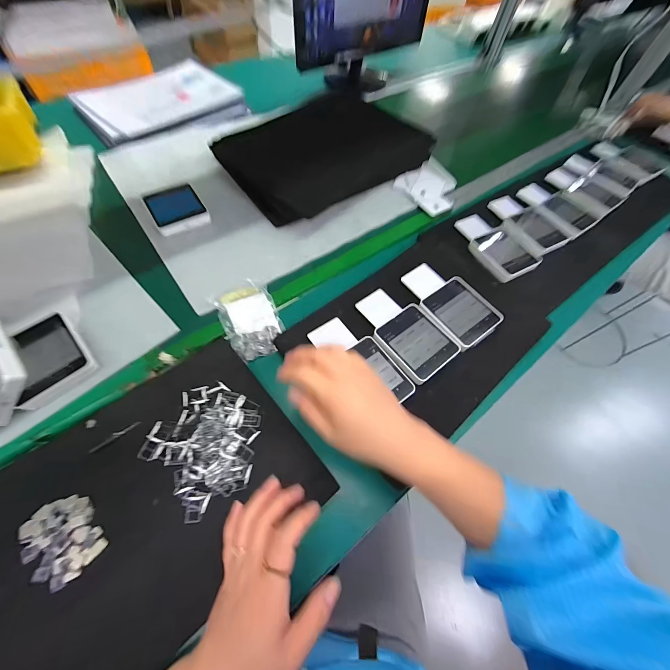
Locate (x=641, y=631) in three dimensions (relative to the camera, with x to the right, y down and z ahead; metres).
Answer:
(0.205, 0.198, 0.195)

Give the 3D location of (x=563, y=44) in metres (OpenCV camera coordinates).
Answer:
(0.951, -1.206, 1.213)

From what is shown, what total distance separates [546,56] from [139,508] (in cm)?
203.3

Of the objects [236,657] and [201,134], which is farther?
[201,134]

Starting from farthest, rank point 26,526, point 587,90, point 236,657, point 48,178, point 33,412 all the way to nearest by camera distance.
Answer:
point 587,90
point 48,178
point 33,412
point 26,526
point 236,657

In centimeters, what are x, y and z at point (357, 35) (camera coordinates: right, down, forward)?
(5.6, -75.3, 73.4)

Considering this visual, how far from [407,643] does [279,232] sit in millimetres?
632

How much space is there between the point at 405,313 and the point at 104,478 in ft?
1.362

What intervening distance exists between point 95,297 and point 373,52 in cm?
94.9

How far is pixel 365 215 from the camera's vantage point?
1.717 feet

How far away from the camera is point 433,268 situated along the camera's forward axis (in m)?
0.479

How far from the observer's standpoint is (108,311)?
0.393 metres

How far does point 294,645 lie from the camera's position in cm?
21.8

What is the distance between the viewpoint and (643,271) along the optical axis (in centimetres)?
91.7

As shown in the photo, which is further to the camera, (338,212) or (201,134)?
(201,134)

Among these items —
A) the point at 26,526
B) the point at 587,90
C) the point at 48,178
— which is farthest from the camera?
the point at 587,90

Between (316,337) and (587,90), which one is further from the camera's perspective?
(587,90)

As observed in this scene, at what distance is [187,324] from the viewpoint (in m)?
0.405

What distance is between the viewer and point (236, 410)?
35.4 cm

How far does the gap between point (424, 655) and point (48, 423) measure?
56.7cm

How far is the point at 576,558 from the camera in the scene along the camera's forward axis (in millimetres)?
225

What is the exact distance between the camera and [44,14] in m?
1.582

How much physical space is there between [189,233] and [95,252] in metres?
0.133
